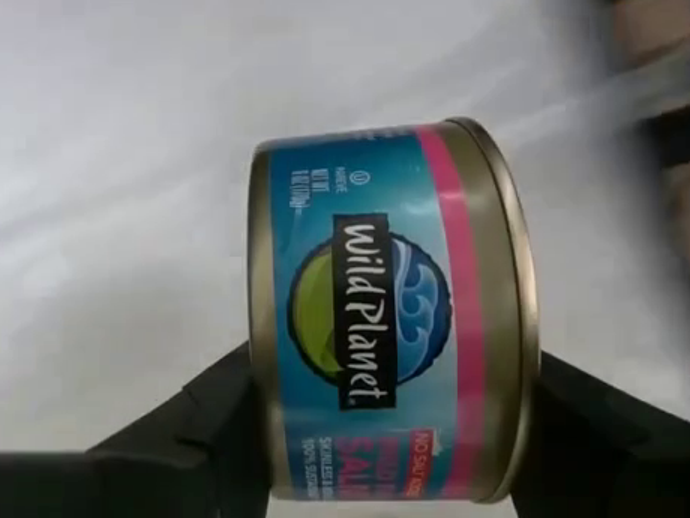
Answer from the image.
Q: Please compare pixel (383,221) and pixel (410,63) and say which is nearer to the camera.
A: pixel (383,221)
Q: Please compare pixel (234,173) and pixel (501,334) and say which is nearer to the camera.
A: pixel (501,334)
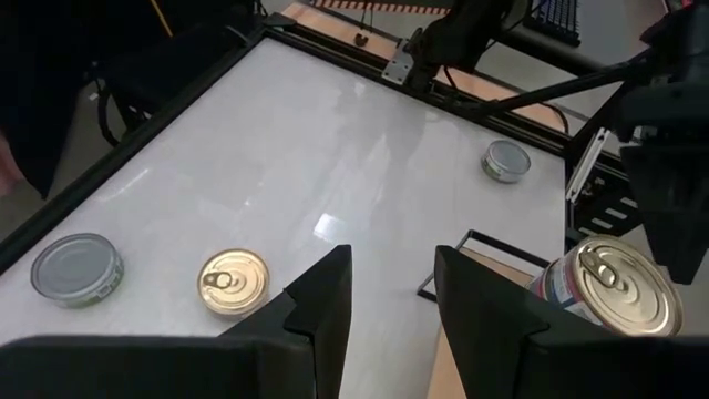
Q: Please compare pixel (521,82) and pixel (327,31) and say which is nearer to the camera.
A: pixel (327,31)
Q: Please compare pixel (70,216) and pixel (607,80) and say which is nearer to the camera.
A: pixel (70,216)
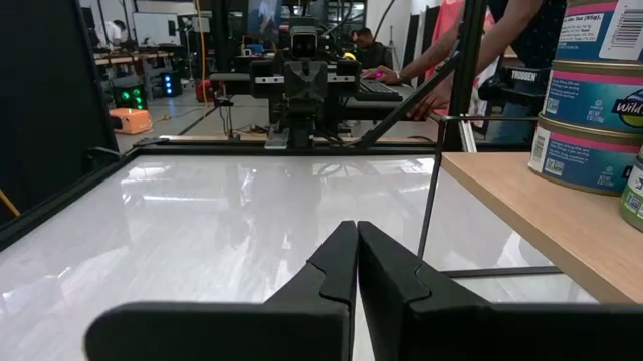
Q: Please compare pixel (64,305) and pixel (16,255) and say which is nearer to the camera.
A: pixel (64,305)
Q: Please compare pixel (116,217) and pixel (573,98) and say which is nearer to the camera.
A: pixel (573,98)
